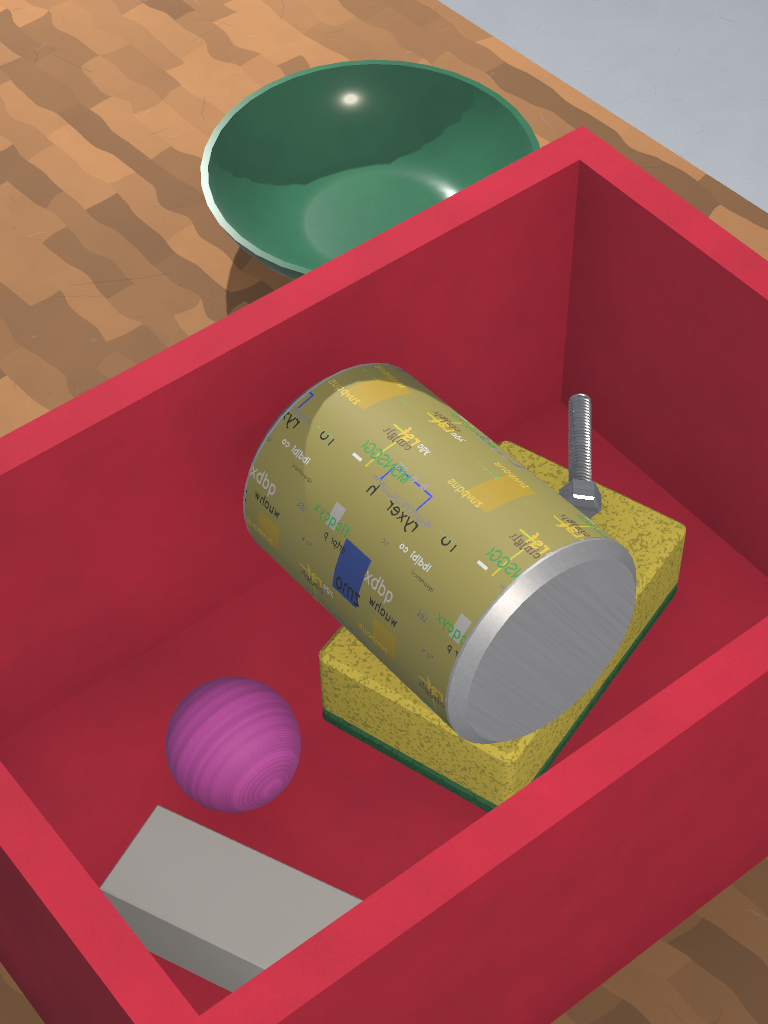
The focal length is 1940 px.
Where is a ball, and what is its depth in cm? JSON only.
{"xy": [233, 744], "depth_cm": 59.2}
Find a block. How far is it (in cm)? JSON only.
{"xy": [216, 900], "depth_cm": 57.0}
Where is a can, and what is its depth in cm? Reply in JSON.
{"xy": [439, 552], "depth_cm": 55.7}
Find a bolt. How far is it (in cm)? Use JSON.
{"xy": [580, 459], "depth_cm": 65.5}
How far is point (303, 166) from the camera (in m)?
0.822
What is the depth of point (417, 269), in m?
0.628
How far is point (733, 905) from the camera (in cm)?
60.1
